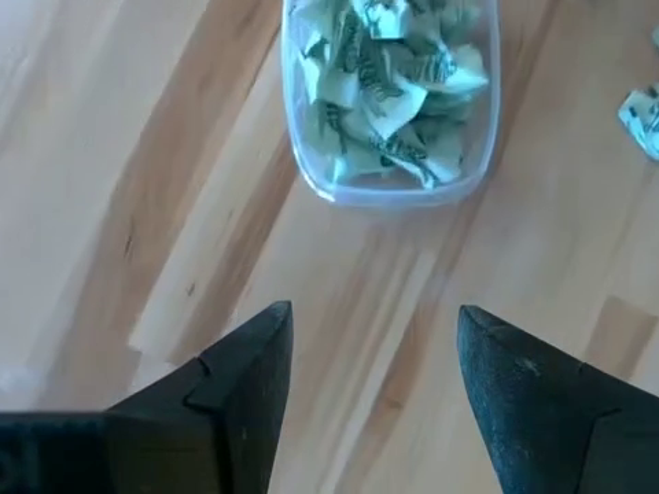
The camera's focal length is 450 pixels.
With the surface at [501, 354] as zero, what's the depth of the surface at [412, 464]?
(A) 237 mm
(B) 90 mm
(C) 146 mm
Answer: C
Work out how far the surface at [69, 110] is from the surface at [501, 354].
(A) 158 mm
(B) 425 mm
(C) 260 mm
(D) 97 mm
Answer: C
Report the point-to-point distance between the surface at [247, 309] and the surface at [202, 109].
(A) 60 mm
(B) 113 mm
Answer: B
